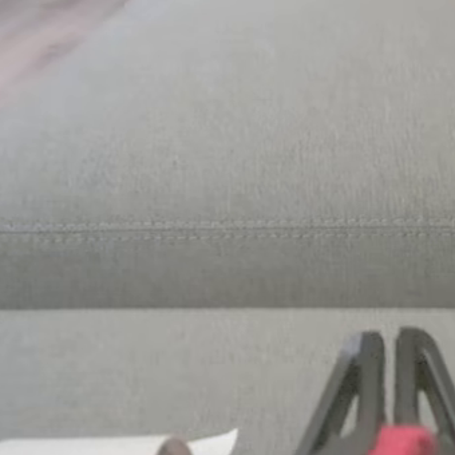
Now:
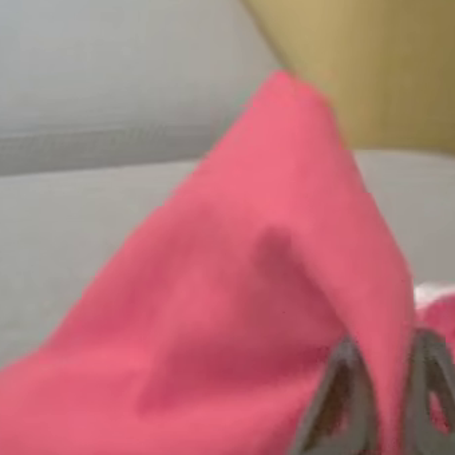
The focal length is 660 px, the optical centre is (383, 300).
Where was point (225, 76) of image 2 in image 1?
out of view
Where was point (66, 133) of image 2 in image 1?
[446, 227]
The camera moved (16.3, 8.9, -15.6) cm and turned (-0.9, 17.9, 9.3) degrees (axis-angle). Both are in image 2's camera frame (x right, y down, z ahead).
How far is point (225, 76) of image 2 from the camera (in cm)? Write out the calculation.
In image 1: out of view, so can't triangulate
Depth ≈ 61.1 cm
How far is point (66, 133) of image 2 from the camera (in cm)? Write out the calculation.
In image 1: (446, 227)
Lens distortion: small
Corrected for the turn = (446, 227) rotated by (0.9, -17.9, -9.3) degrees = (224, 222)
Disparity in x = 224 − 66 = 158 px
Pixels from centre = 224 − 383 = -159 px
Depth = (focal length × move right − pixels from centre × move ahead) / disparity = (660 × 16.3 − (-159) × (-15.6)) / 158 = (10758 − 2480.4) / 158 = 8277.6 / 158 = 52.4 cm
